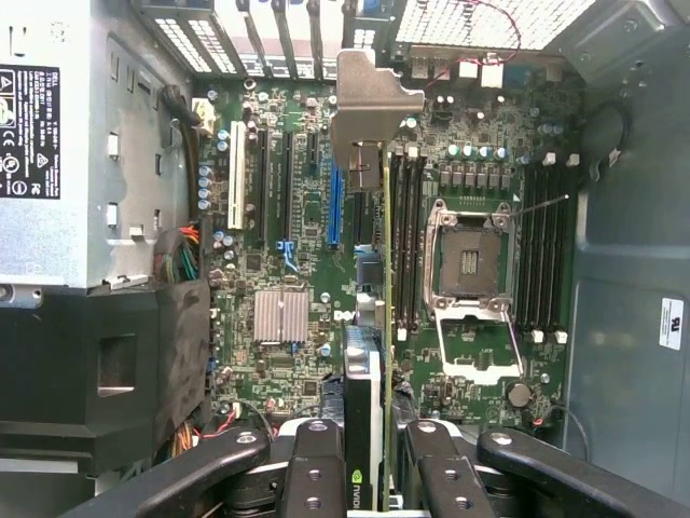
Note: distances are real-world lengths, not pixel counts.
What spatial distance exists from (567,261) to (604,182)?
0.233 feet

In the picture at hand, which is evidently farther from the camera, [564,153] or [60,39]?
[564,153]

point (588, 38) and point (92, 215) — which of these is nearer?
point (92, 215)

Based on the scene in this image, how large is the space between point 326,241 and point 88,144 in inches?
7.51

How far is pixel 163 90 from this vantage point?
0.289m

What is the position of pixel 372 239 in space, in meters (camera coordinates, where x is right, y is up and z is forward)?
(0.024, 0.021, 0.358)

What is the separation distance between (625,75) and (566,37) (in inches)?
1.87

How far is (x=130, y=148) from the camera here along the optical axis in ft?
0.838

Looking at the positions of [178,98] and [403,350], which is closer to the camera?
[178,98]

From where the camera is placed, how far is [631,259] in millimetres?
296

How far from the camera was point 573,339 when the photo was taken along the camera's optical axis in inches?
14.22

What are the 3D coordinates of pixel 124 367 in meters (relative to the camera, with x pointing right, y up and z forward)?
(-0.120, -0.057, 0.231)

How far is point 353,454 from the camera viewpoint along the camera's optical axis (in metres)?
0.123

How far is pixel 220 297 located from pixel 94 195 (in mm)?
157

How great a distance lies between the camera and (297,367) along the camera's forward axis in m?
0.364

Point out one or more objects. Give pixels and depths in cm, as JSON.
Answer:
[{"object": "CPU socket", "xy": [471, 260], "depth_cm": 36.2}, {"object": "power supply", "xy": [86, 163], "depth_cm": 21.0}, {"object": "black label", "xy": [26, 131], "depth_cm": 20.7}, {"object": "motherboard", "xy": [243, 269], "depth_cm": 35.8}, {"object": "white sticker", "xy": [670, 325], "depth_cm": 25.8}, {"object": "gpu", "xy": [366, 400], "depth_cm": 12.3}]

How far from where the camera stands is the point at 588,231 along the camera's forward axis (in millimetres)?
353

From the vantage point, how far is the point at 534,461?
9.0 cm
